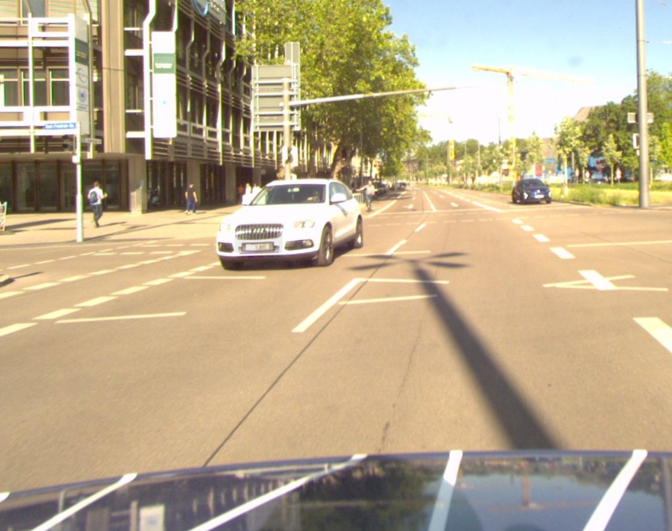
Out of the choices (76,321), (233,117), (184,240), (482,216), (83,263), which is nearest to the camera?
(76,321)

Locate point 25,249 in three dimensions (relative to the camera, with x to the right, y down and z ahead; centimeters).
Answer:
(-861, -67, 1831)

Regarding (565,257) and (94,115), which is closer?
(565,257)

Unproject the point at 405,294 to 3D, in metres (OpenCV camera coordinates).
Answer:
(1.05, 0.41, 7.81)

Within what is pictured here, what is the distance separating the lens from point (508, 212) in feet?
76.0

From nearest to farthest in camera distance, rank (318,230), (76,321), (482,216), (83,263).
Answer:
1. (76,321)
2. (318,230)
3. (83,263)
4. (482,216)

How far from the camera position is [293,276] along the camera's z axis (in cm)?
1008

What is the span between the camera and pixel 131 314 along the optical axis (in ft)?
26.1

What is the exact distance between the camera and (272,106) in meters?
23.5

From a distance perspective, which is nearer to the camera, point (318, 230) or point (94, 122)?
point (318, 230)

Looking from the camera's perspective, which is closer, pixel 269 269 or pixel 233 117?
pixel 269 269

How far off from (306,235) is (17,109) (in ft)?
75.8

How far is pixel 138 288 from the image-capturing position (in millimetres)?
9954

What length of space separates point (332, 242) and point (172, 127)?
66.7 ft

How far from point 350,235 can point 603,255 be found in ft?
17.2

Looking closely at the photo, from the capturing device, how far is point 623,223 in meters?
15.5

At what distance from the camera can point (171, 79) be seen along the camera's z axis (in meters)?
27.8

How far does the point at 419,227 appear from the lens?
63.5 ft

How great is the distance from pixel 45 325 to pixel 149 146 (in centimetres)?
2238

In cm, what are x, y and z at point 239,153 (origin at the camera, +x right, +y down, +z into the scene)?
(-661, -832, 4170)

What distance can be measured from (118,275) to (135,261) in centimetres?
235

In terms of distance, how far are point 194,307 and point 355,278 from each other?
2582 millimetres

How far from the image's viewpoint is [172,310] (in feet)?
26.4
